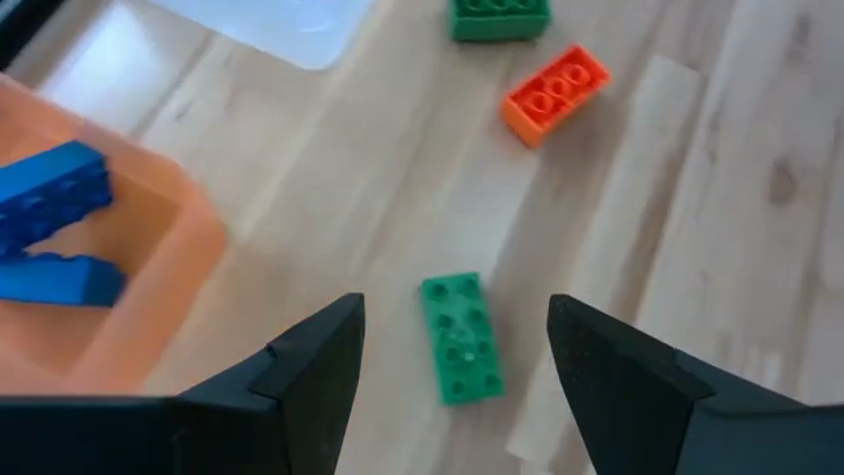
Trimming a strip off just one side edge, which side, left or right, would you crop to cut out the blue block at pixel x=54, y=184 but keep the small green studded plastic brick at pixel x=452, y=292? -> left
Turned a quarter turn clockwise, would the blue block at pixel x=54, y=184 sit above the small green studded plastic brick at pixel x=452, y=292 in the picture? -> yes
